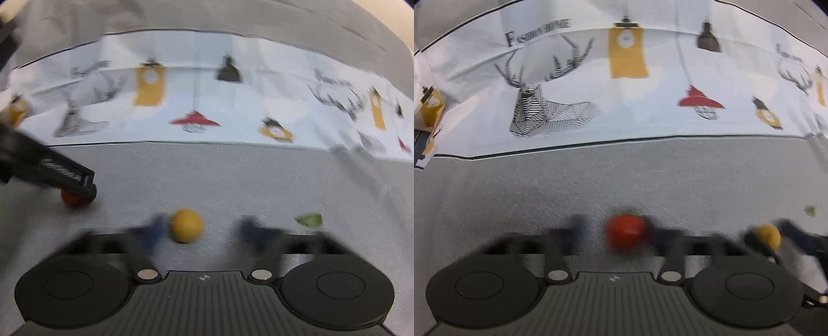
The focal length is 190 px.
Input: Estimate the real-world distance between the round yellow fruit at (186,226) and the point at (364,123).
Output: ~0.498 m.
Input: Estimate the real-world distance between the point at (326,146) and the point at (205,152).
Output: ~0.205 m.
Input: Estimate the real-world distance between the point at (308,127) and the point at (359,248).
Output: ~0.250 m.
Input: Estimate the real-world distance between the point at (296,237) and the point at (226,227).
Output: ~0.087 m.
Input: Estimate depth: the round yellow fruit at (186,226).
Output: ~0.141 m.
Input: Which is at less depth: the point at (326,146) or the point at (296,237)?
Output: The point at (296,237).
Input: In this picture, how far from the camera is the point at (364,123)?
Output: ~0.357 m.
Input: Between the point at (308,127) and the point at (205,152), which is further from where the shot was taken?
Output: The point at (308,127).
